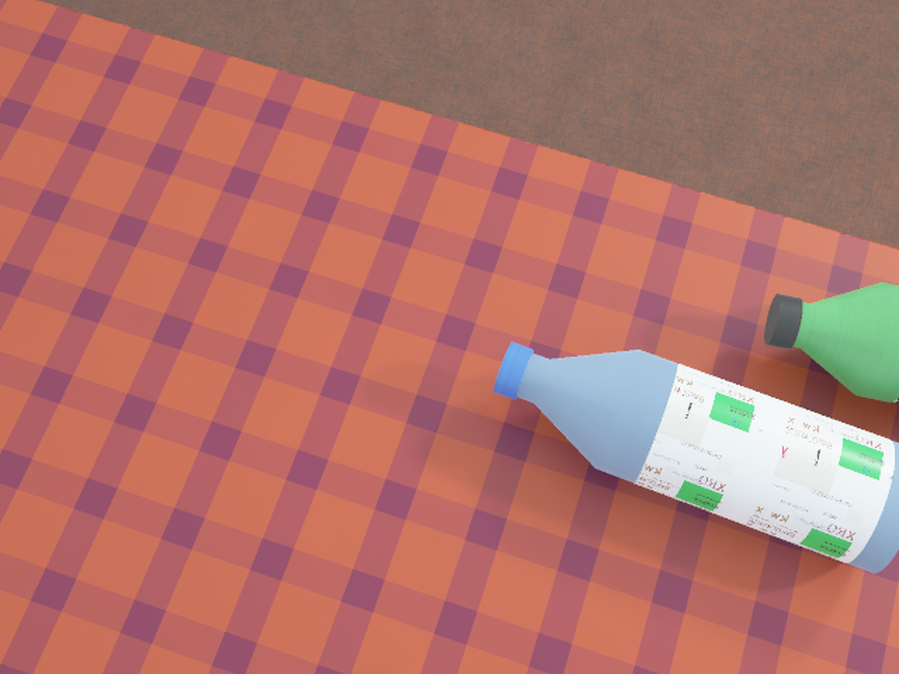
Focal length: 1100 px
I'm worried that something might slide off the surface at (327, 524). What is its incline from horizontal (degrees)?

0 degrees.

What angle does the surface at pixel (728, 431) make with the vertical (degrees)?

85 degrees.

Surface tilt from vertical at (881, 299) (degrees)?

53 degrees.

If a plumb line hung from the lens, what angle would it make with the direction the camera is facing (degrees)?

22 degrees.

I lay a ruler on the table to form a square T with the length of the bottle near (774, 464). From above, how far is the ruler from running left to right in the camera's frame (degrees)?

69 degrees.

